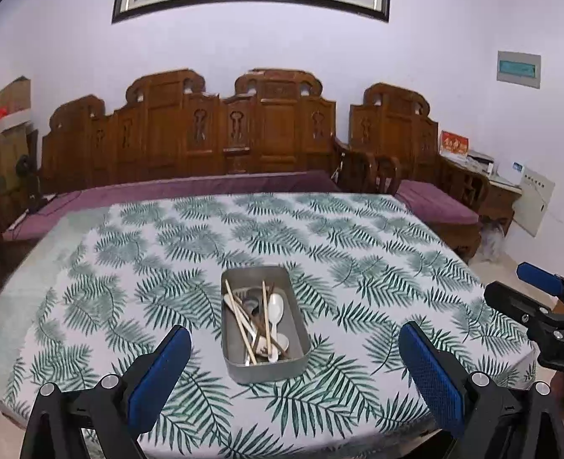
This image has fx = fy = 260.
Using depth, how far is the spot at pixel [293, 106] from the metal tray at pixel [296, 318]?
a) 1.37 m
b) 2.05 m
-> a
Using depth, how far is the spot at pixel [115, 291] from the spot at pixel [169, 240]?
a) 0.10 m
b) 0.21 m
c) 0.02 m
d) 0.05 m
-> b
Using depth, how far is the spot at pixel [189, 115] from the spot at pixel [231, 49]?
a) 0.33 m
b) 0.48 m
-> b
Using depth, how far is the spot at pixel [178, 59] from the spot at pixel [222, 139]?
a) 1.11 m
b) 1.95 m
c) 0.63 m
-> c
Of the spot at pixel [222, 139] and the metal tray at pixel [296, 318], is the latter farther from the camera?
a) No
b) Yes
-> a
